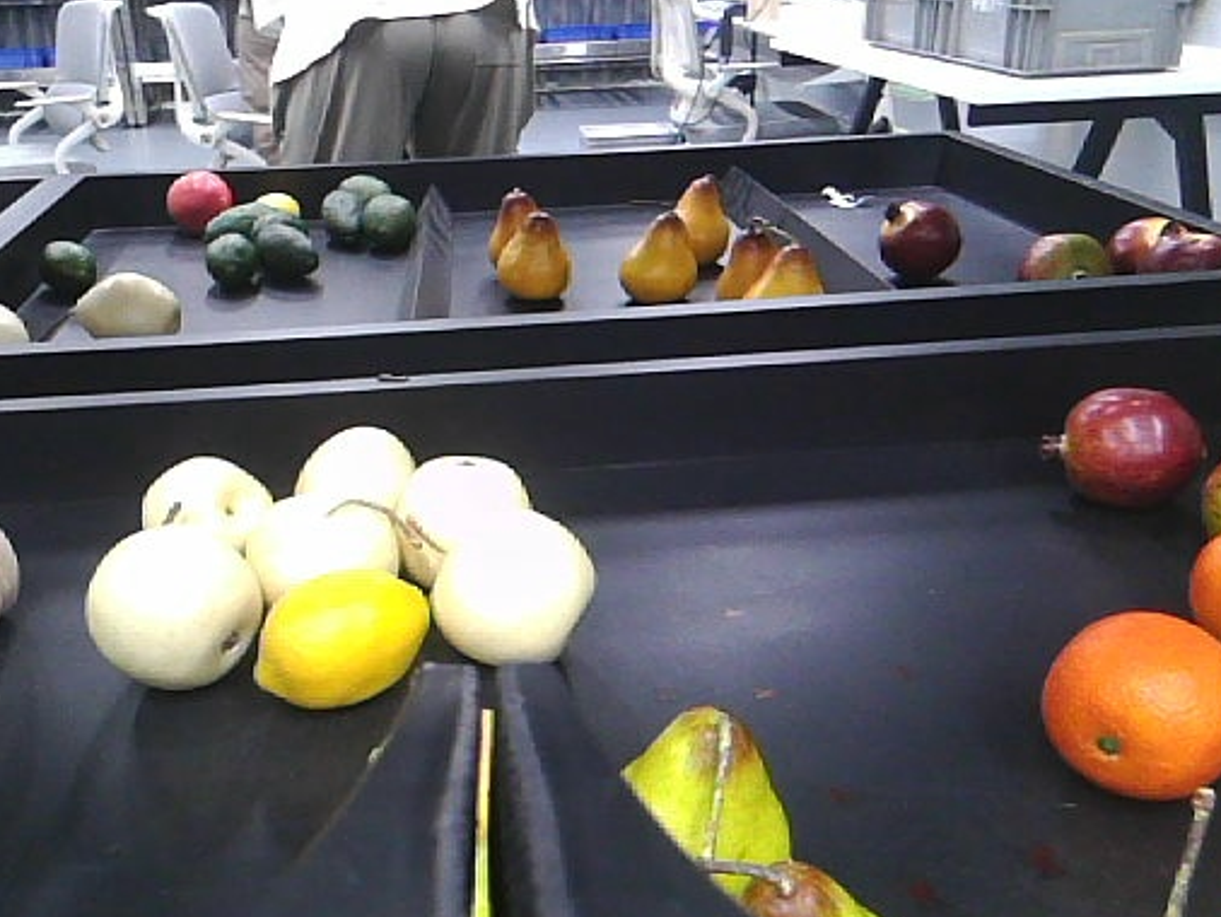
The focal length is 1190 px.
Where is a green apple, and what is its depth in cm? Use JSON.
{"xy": [174, 599], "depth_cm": 58.9}
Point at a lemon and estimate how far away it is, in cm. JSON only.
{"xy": [341, 638], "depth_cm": 57.7}
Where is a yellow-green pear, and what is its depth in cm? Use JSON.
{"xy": [705, 783], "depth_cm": 42.6}
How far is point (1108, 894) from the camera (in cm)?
47.1
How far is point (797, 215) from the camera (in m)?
1.299
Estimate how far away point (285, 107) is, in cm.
190.3
